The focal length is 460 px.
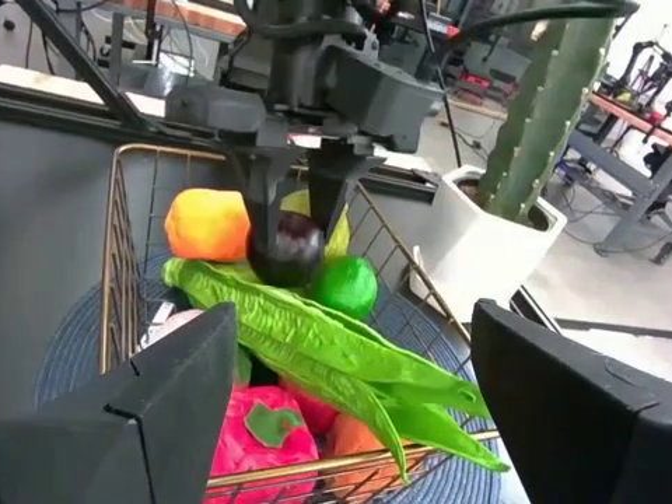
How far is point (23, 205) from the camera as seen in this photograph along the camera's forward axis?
1.440 ft

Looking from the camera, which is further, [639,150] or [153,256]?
[639,150]

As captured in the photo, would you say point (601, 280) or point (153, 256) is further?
point (601, 280)

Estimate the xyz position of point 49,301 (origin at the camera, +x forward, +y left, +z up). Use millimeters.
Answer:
(359, 233, -40)

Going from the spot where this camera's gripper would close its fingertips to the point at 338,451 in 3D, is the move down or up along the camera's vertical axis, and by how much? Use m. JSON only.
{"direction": "down", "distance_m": 0.100}

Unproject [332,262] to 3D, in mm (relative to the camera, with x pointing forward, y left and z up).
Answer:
(355, 3, -8)

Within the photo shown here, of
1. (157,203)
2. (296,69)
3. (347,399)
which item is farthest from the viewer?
(157,203)

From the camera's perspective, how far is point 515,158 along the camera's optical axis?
1.480ft

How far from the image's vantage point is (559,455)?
0.075 metres

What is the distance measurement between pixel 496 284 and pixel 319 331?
0.312 meters

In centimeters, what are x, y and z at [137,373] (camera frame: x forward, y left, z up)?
(6.9, 3.1, -1.9)

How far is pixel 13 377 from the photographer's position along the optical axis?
0.300m

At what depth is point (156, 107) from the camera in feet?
2.286

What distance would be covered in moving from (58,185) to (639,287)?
10.889 feet

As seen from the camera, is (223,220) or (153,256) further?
(153,256)

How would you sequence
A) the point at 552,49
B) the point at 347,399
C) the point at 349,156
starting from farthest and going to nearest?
the point at 552,49
the point at 349,156
the point at 347,399

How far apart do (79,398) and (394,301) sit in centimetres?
46.3

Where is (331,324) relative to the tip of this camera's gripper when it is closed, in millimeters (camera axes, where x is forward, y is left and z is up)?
(132, 9, -20)

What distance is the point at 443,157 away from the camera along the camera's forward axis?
3487mm

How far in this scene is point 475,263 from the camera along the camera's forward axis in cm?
48.0

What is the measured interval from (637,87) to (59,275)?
4.199 m

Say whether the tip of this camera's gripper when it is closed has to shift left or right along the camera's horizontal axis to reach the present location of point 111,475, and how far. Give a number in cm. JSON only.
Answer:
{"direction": "left", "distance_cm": 3.3}

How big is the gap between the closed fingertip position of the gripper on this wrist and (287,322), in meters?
0.157

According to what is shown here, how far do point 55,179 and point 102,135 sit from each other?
4.89 inches

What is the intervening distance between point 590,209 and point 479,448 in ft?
13.085

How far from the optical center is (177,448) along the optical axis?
7.0 cm

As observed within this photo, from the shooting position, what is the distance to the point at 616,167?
3044 millimetres
